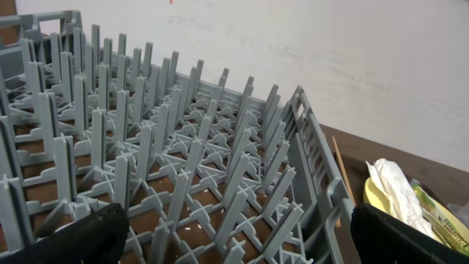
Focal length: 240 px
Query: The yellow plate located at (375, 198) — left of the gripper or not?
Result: No
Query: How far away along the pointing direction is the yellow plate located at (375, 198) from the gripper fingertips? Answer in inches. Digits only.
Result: 9.6
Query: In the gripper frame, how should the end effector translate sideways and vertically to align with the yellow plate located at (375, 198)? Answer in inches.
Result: right by 9.4, down by 8.1
